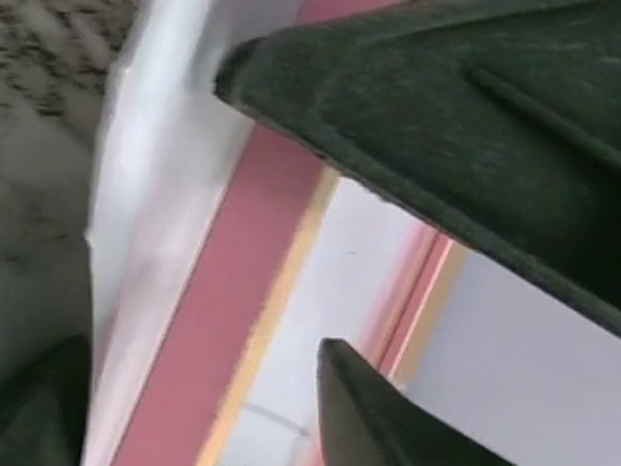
Q1. How far apart are the point at 559,293 and the point at 12,26 in real space, point to point? No need to be exact. Spell it out.
A1. ninety-three millimetres

Q2. How far apart are the point at 456,455 and the point at 344,380 in real space, point to point? No need to be exact. Spell it out.
A2. thirty-one millimetres

Q3. How far apart are the point at 537,390 and the point at 10,260 in real space, point to point? No need to be exact. Spell it out.
A3. eight hundred thirty-six millimetres

Q4. Check whether the distance from the camera to the point at 10,260 is below 190 millimetres. True or false?
A4. true

